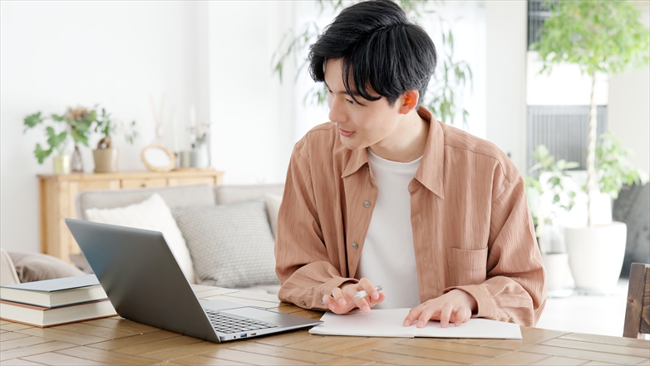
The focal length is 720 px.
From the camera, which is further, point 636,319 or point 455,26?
point 455,26

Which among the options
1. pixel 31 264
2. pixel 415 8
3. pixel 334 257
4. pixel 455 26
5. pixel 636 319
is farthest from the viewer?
pixel 455 26

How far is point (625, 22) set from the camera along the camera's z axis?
474cm

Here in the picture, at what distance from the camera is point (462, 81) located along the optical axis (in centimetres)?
530

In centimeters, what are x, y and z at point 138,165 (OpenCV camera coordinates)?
(-138, -13, 536)

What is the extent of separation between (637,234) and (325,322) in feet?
15.5

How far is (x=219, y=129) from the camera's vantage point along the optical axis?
5.50m

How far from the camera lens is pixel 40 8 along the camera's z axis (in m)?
4.94

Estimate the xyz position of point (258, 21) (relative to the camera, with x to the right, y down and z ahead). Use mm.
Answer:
(-518, -1253, 5594)

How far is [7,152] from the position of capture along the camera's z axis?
482 centimetres

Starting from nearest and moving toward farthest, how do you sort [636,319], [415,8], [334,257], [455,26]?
[636,319]
[334,257]
[415,8]
[455,26]

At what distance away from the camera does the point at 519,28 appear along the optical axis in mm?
5402

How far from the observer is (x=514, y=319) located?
4.43 ft

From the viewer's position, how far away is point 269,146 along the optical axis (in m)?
5.75

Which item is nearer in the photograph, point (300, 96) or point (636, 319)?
point (636, 319)

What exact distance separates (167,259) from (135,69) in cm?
459

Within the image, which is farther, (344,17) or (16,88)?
(16,88)

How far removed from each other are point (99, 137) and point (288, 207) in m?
3.89

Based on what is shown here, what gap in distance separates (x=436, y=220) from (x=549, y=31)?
149 inches

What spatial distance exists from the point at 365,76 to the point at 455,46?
415cm

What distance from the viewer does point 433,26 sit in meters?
5.21

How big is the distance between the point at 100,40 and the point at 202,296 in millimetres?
4144

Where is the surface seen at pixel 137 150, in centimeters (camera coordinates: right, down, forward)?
(-139, -24, 536)
